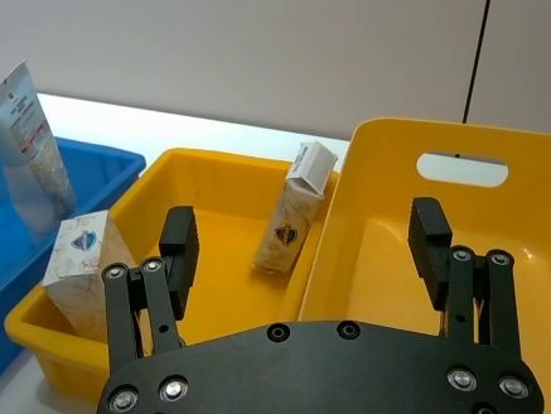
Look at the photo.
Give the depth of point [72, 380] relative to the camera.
Maybe 34.0cm.
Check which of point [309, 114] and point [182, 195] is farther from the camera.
Looks like point [309, 114].
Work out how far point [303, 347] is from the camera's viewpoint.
Estimated at 11.8cm.
